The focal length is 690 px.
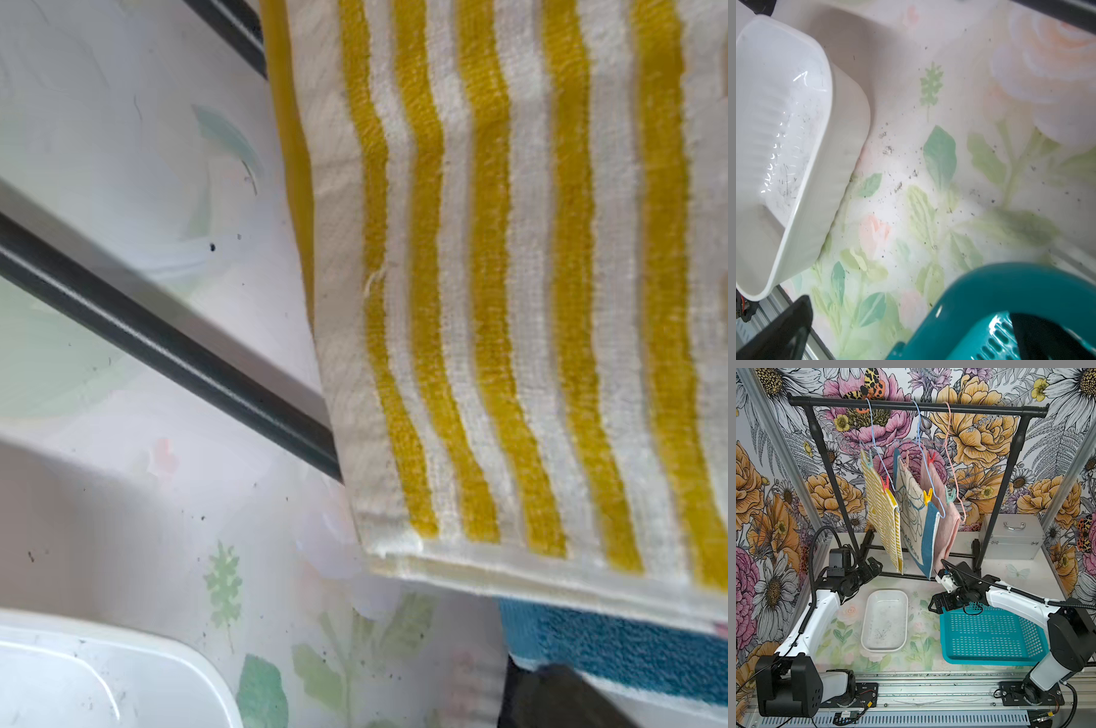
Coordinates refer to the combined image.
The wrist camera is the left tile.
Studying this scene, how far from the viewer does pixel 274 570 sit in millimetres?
351

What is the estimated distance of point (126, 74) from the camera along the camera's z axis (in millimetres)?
300

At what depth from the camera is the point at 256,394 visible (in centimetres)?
33.2

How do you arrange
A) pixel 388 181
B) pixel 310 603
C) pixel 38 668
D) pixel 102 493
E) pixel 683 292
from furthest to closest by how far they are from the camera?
pixel 310 603
pixel 102 493
pixel 38 668
pixel 388 181
pixel 683 292

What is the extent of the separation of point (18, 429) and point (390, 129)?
0.625 ft

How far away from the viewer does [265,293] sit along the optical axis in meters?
0.357

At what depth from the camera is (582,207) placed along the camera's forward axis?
12.7 cm

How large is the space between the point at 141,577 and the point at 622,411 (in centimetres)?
22.9

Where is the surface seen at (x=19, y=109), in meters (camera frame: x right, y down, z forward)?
(-0.144, -0.100, 0.258)

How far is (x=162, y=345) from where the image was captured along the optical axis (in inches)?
11.24

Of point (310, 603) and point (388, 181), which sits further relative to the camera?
point (310, 603)

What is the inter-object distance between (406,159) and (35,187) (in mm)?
189

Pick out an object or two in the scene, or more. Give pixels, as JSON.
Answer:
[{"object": "white tray", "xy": [7, 617]}]

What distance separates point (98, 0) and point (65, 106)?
55mm

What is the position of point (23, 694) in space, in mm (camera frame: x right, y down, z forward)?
(-130, 118, 244)

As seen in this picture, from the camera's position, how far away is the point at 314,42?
146 mm

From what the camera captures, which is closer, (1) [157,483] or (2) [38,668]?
(2) [38,668]

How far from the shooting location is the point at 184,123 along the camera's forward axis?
1.061 feet
